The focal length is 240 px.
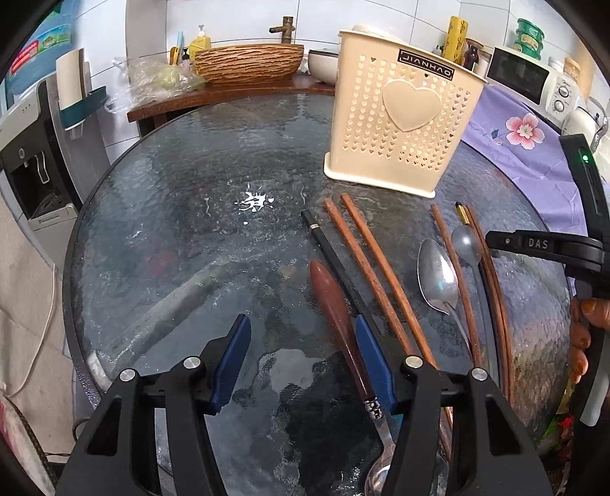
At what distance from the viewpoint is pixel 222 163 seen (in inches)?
9.79

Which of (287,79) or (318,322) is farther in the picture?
(287,79)

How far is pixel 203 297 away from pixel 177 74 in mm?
774

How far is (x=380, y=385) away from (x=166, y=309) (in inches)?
5.33

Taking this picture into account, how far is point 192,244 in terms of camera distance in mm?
170

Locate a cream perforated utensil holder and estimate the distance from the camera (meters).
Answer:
[400,118], 0.173 meters

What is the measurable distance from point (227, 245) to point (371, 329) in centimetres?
12.4

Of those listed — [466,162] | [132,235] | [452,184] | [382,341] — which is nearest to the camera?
[382,341]

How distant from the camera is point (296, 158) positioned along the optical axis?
0.264 meters

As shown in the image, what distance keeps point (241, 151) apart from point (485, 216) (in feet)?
1.088

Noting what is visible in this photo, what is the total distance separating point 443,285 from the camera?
0.146 m

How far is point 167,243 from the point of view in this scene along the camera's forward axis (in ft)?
0.554

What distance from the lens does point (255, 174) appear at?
0.236 metres

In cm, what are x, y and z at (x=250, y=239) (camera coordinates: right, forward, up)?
(-4.2, 17.8, 1.4)

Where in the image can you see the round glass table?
(190,213)

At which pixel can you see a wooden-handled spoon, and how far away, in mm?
(336, 316), 131 mm

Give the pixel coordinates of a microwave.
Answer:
(530, 78)

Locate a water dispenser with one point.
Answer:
(30, 160)

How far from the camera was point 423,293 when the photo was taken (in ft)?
0.500

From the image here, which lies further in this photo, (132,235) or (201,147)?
(201,147)

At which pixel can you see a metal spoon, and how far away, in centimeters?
(437,276), 14.8 centimeters

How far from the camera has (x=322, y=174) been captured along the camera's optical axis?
0.798ft

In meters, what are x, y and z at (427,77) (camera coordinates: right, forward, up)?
(0.105, 0.134, 0.152)
